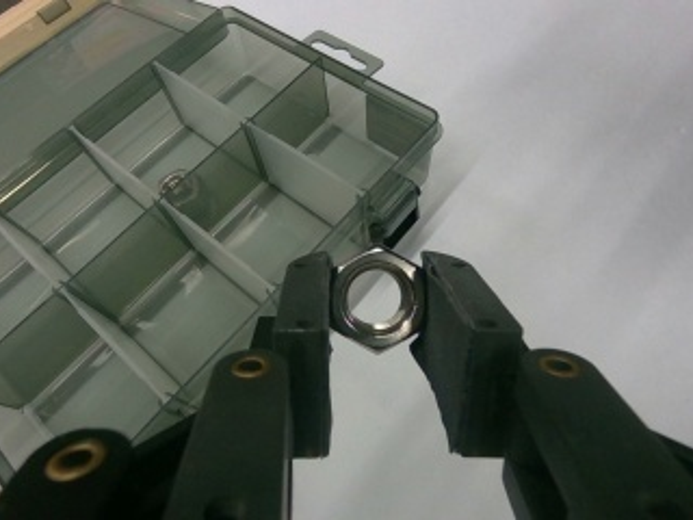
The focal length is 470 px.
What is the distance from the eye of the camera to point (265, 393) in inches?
2.49

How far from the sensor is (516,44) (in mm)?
263

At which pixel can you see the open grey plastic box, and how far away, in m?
[94,217], 0.229 m

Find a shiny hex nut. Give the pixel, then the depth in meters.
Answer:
(375, 300), 0.201 meters

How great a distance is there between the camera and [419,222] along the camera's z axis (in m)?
0.216

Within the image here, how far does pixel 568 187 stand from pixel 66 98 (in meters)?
0.276

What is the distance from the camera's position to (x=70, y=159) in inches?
8.46

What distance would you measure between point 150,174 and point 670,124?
260 mm

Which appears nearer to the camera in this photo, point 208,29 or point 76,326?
point 76,326

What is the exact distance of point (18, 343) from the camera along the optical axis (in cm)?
16.5

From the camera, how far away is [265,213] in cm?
22.2

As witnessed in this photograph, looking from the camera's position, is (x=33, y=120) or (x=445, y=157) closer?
(x=445, y=157)

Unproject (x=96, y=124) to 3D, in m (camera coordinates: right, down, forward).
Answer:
(-0.116, -0.063, 0.215)

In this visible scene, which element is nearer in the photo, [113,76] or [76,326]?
[76,326]

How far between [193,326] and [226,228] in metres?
0.048

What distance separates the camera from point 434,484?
0.167m

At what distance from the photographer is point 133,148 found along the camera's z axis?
9.43 inches

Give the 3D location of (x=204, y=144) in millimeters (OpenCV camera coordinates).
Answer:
(-75, -61, 245)

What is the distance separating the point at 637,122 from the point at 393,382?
6.96 inches
